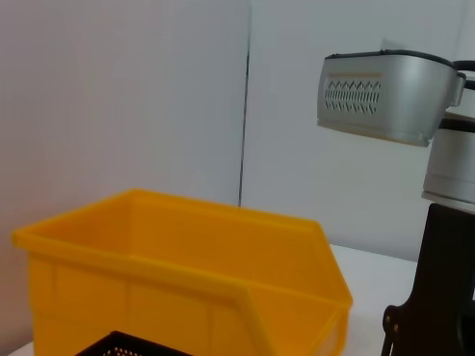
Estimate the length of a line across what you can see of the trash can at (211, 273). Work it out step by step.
Real size ≈ 23.3 cm
Endpoints: (29, 273), (341, 273)
Size in pixels = 341 − 29 = 312 px
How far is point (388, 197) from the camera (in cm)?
76.0
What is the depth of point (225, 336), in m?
0.372
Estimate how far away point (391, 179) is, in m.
0.756
